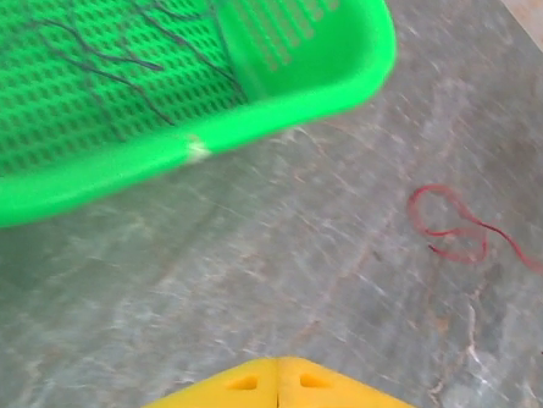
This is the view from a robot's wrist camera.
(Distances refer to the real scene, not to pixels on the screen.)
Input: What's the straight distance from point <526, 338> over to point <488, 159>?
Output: 5.9 in
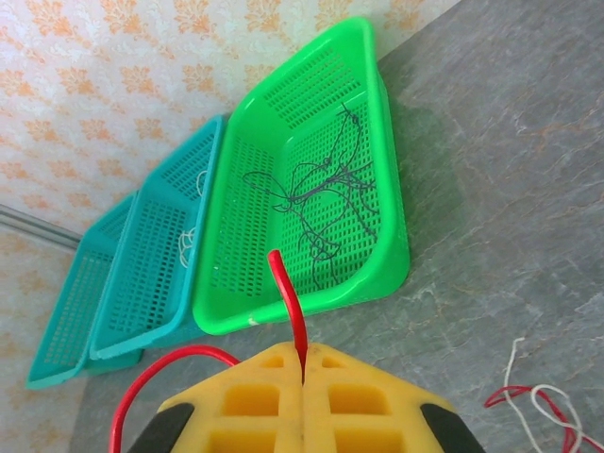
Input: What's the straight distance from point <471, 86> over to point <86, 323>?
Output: 32.4 in
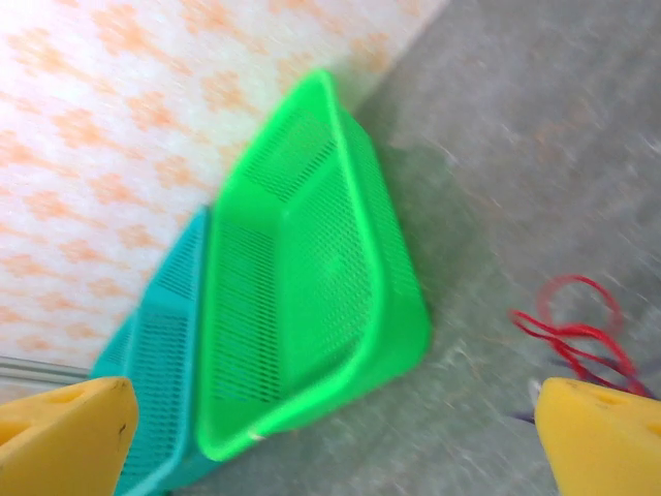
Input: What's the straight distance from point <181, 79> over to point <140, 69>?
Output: 1.8 in
